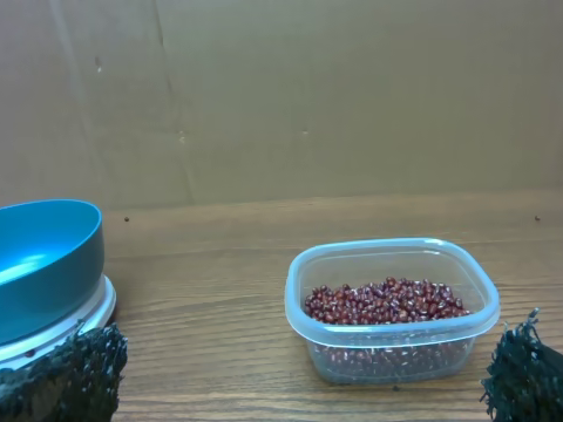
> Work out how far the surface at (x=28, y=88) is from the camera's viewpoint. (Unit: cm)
It's roughly 58 centimeters from the lens.
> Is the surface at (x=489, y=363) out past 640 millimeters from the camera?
No
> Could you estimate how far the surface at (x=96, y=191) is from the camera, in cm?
About 65 centimeters from the camera.
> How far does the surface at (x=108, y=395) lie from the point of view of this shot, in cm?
9 centimeters from the camera.
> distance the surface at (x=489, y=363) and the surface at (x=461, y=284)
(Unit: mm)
About 67 millimeters, straight-line.
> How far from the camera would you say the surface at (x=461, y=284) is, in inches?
The depth is 12 inches.
